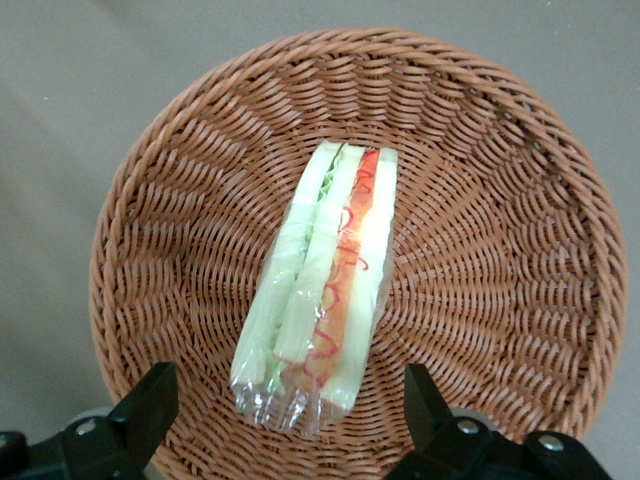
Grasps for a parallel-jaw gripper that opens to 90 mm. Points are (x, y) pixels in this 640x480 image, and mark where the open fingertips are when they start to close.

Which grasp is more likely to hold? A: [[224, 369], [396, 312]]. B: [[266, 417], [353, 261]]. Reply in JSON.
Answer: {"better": "A", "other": "slips"}

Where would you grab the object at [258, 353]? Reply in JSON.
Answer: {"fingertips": [[218, 297], [405, 344]]}

